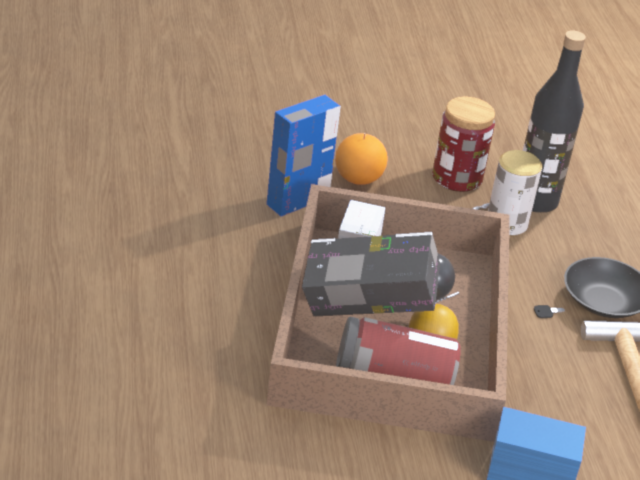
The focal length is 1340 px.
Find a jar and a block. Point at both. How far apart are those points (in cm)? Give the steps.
Jar: at (398, 351), depth ≈ 172.1 cm
Block: at (535, 448), depth ≈ 162.2 cm
Offset across the image ≈ 19.4 cm
Depth offset = 172.1 - 162.2 = 9.9 cm
Distance = sqrt(offset across the image^2 + depth offset^2) = sqrt(19.4^2 + 9.9^2) = 21.8 cm
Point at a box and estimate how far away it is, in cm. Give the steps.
Location: (372, 275)
Edges: (303, 279), (438, 271)
Size in pixels = sqrt((438 - 303)^2 + (279 - 271)^2) = 135 px
Physical size ≈ 18.1 cm
Depth = focal length * physical size / size in pixels = 1340 * 18.1 / 135 = 179.7 cm
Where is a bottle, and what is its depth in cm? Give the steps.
Location: (556, 124)
Edges: (531, 115), (578, 127)
Size in pixels = sqrt((578 - 531)^2 + (127 - 115)^2) = 49 px
Physical size ≈ 7.3 cm
Depth = focal length * physical size / size in pixels = 1340 * 7.3 / 49 = 199.6 cm
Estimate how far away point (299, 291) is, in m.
1.88
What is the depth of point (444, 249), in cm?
203.4
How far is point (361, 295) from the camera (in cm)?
177.4
